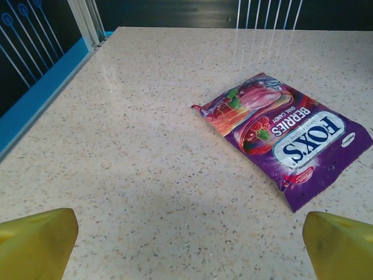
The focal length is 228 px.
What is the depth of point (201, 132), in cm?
28.2
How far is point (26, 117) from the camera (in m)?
0.359
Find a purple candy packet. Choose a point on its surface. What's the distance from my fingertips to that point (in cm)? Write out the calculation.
Where the fingertips would meet: pixel (189, 223), depth ≈ 9.3 cm
Purple candy packet: pixel (286, 131), depth ≈ 23.8 cm
Forward = object depth − fingertip depth = 23.8 − 9.3 = 14.5 cm
Right of the fingertips ≈ 10.3 cm
Down from the fingertips ≈ -4.3 cm
Total distance = √(forward² + right² + down²) = √(14.5² + 10.3² + (-4.3)²) = 18.3 cm
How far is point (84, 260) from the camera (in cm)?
19.3
